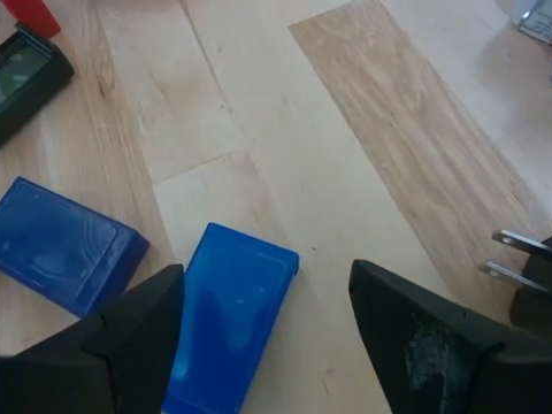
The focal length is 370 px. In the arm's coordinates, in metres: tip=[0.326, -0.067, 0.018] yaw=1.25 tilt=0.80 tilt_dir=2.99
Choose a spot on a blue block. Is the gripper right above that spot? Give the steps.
Blue block: at (225, 316)
Where the gripper would land: (274, 284)
Offset right in the picture ≈ -0.016 m
Offset up in the picture ≈ -0.009 m
Picture right, in the arm's axes = (cos(yaw), sin(yaw)) = (cos(1.25), sin(1.25)) = (0.315, 0.949)
Picture up, in the arm's axes = (-sin(yaw), cos(yaw)) = (-0.949, 0.315)
Move = offset right * picture right + offset up * picture up = -0.016 * (0.315, 0.949) + (-0.009) * (-0.949, 0.315) = (0.004, -0.018) m
Goal = tip + move = (0.326, -0.067) + (0.004, -0.018) = (0.330, -0.085) m
Length of the move = sqrt(0.004^2 + (-0.018)^2) = 0.018 m
Lined up (within 0.02 m)? 0.018 < 0.02, so yes
